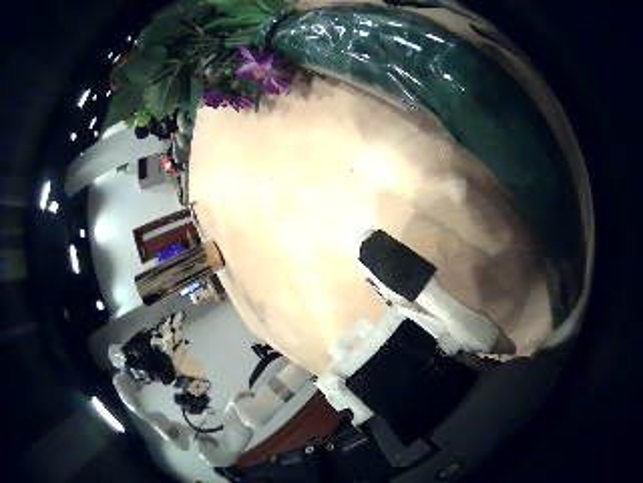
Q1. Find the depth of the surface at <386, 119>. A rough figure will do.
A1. About 68 mm.

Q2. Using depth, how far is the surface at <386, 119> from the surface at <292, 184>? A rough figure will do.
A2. About 91 mm.

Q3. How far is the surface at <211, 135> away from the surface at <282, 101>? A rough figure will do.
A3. About 226 mm.

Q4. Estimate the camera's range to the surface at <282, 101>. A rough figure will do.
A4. About 105 mm.

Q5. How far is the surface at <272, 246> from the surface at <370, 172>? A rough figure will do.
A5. About 147 mm.

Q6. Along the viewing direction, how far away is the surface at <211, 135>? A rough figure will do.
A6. About 226 mm.

